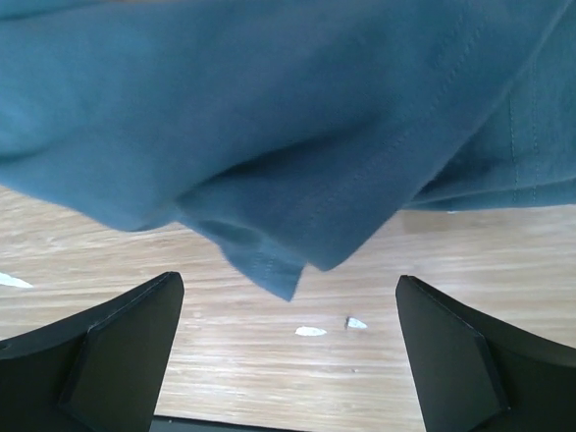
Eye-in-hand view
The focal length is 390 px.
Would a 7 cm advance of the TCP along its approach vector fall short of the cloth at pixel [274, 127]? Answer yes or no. No.
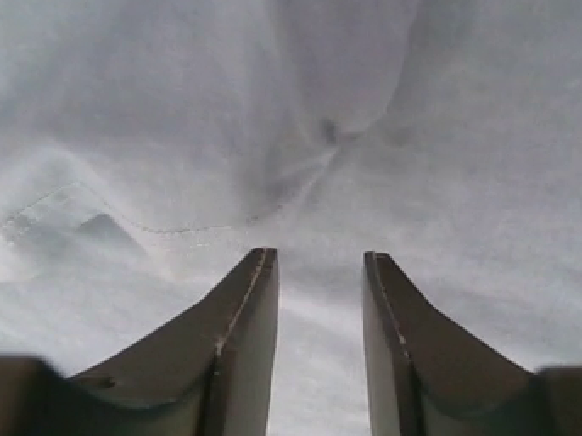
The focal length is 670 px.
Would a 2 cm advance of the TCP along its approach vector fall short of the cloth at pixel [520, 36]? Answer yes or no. Yes.
